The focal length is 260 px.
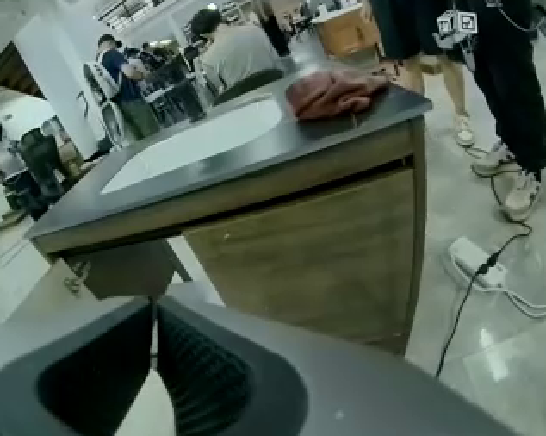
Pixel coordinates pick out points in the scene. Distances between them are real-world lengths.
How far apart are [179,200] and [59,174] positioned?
274.4cm

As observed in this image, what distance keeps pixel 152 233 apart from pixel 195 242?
0.081m

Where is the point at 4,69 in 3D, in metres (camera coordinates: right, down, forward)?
(-4.291, -2.467, 2.299)

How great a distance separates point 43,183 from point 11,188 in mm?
676

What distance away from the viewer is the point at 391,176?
1.288ft

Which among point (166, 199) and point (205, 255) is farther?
point (205, 255)

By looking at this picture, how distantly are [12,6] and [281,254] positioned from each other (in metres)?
4.089

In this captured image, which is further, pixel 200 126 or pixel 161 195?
pixel 200 126

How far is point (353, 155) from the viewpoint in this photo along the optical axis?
36.4 cm

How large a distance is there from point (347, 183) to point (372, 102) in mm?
119

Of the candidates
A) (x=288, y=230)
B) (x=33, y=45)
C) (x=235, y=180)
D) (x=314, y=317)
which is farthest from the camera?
(x=33, y=45)

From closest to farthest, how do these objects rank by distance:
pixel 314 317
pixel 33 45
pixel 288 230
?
pixel 288 230
pixel 314 317
pixel 33 45

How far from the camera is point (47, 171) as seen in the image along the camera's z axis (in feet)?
6.419

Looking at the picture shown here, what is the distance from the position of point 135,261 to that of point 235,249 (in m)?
0.536

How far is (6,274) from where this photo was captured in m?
1.797

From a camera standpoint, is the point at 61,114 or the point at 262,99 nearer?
the point at 262,99

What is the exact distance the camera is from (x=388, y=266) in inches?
19.82

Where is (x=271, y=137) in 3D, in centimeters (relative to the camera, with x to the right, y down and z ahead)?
(0.2, -12.3, 40.4)

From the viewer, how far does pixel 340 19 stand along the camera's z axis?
7.053 ft

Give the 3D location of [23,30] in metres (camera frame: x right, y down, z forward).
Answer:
(-3.163, -2.580, 1.822)

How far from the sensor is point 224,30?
1.372 metres

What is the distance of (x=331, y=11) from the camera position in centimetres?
239.5

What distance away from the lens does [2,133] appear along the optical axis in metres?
1.795
